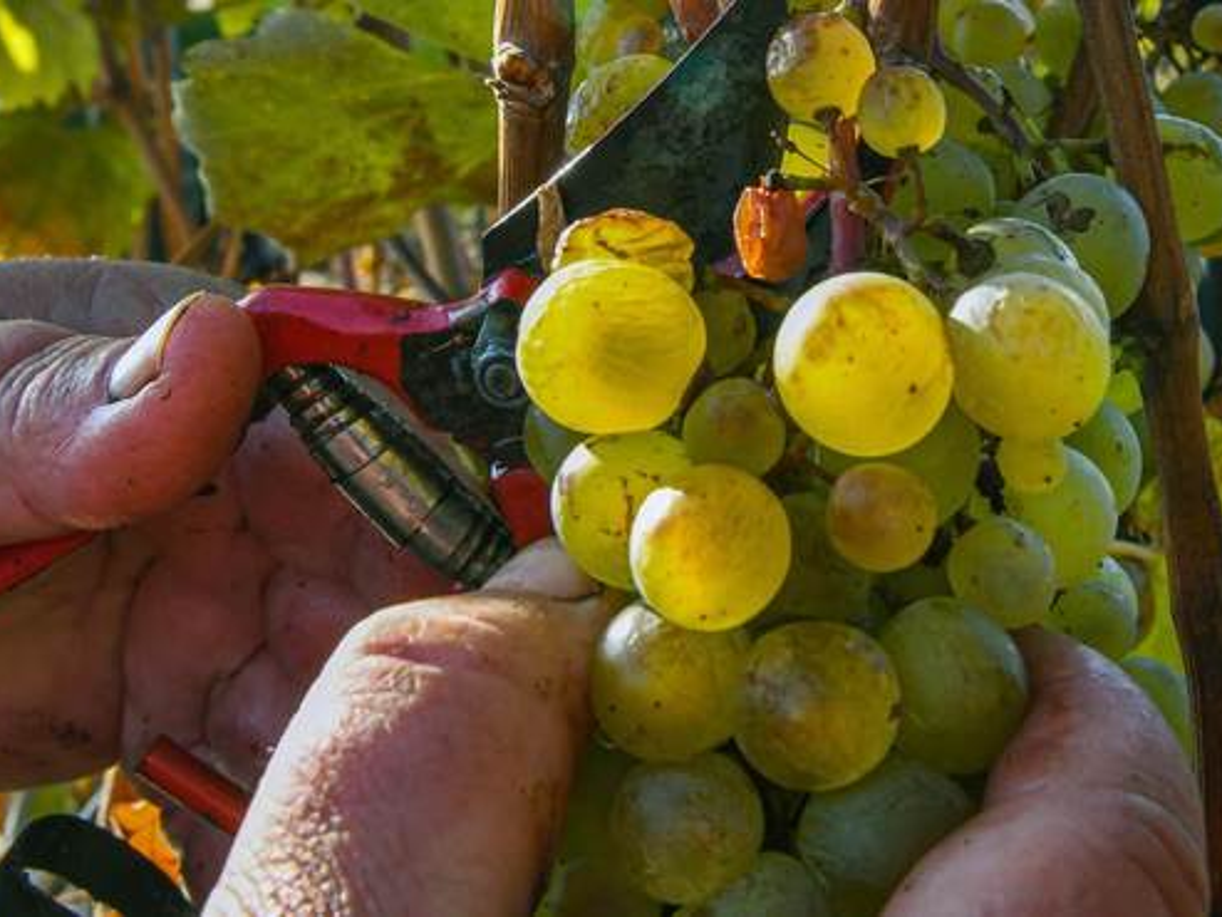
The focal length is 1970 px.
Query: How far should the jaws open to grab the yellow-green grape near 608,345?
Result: ~1.5 centimeters
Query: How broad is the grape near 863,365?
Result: ~1.5 centimeters
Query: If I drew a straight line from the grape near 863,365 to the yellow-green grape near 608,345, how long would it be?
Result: ~2.2 centimeters
